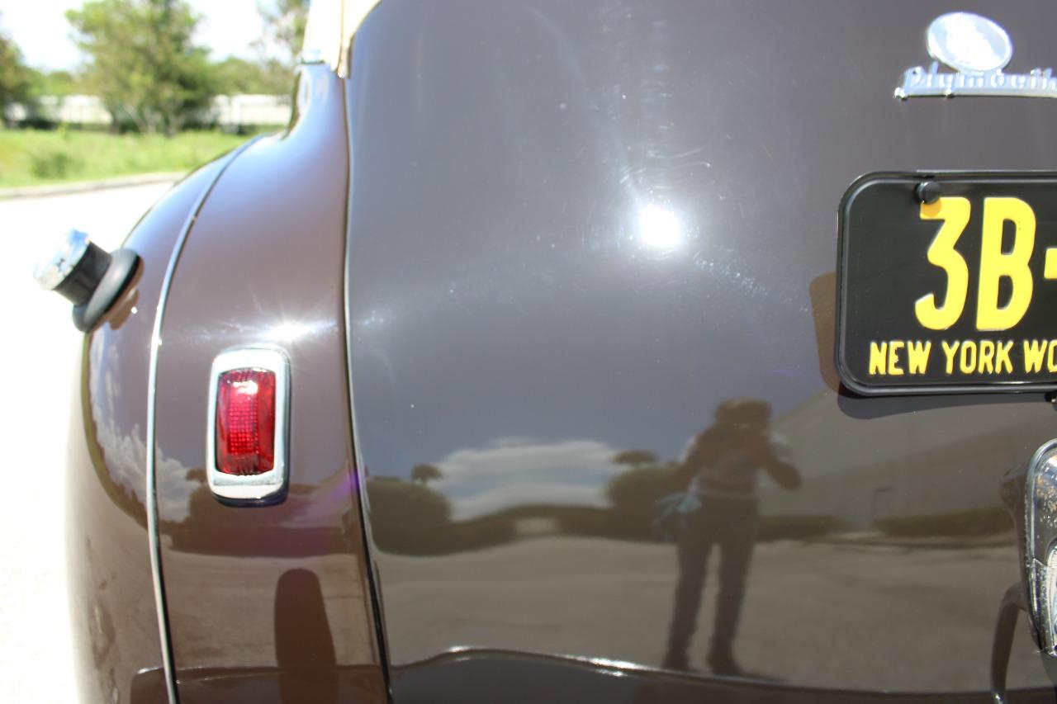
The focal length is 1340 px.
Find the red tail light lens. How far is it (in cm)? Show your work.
Pixel: (245, 422)
Edges: (244, 474), (248, 369)
Size in the image = sqrt((248 - 244)^2 + (474 - 369)^2) = 105 px
Actual size: about 9.9 cm
Depth = focal length * actual size / size in the image = 1340 * 9.9 / 105 = 126.3 cm
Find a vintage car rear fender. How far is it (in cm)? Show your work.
Pixel: (117, 467)
Edges: (92, 700), (173, 188)
Size in the image = sqrt((173 - 92)^2 + (700 - 188)^2) = 518 px
Actual size: about 51.5 cm
Depth = focal length * actual size / size in the image = 1340 * 51.5 / 518 = 133.2 cm
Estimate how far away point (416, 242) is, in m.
1.295
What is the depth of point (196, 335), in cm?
129.2
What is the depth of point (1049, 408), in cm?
130.2
